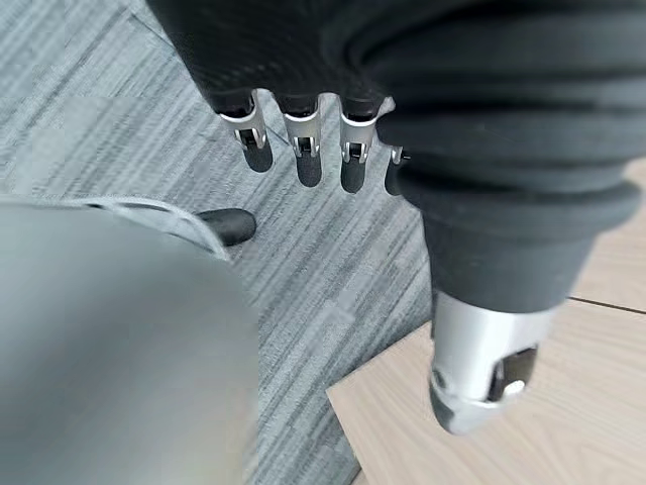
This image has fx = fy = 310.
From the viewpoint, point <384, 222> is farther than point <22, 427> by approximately 53 cm.
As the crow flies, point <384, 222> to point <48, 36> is 64 cm.
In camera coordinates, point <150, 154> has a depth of 54 cm.
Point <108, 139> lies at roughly 52 cm from the camera.
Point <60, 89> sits 50 cm from the camera.
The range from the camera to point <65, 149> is 51 cm.
